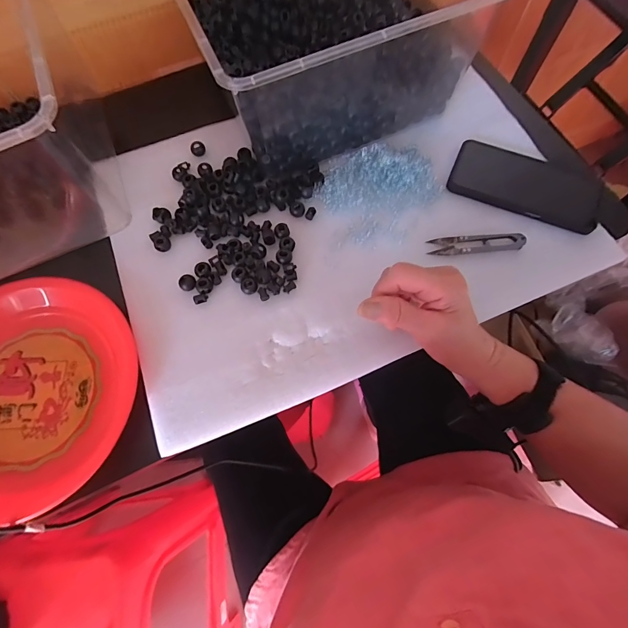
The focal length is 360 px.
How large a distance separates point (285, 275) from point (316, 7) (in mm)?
370

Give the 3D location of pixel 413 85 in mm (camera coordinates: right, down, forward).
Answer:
(109, -250, 390)

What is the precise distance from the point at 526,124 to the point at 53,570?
0.908 m

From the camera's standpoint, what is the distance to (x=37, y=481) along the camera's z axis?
1.089 ft

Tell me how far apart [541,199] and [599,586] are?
0.360 metres

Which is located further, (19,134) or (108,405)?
(108,405)

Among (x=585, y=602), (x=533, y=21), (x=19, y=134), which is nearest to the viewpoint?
(x=585, y=602)

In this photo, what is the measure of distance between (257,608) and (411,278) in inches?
17.50

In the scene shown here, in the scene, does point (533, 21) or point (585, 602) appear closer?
point (585, 602)

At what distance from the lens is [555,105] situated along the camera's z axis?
2.283ft

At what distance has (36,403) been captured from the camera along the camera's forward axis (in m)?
0.361

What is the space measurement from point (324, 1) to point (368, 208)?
0.293 meters

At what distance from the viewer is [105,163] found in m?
0.410

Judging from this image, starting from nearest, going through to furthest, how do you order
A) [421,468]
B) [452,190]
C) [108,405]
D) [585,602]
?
[585,602] < [108,405] < [452,190] < [421,468]

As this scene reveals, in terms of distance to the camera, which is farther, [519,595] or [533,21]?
[533,21]

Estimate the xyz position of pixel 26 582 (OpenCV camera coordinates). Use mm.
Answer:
(-432, 404, 542)

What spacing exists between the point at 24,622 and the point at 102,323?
51.1 cm

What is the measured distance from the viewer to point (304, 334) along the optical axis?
1.225ft

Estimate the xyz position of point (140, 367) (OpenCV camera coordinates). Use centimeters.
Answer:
(-17.4, 5.4, 36.1)

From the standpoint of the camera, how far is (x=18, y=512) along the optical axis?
313mm

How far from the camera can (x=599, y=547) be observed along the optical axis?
0.241 m

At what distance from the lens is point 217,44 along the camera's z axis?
418 mm

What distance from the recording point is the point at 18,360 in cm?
37.5
